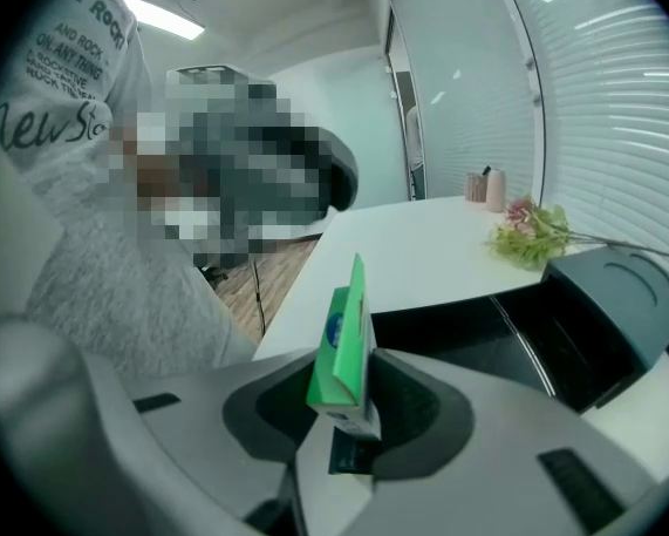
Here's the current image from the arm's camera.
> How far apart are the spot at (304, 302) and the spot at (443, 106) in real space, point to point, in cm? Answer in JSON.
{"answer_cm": 115}
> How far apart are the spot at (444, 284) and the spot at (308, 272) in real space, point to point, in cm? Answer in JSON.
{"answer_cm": 26}
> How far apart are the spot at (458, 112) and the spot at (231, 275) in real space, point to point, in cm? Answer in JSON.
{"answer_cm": 284}
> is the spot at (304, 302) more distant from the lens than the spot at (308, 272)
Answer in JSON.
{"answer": false}
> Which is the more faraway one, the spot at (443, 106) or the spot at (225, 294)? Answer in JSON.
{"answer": "spot at (225, 294)"}
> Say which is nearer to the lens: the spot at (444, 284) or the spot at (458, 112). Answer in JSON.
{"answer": "spot at (444, 284)"}
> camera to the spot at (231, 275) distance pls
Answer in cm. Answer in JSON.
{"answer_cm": 235}
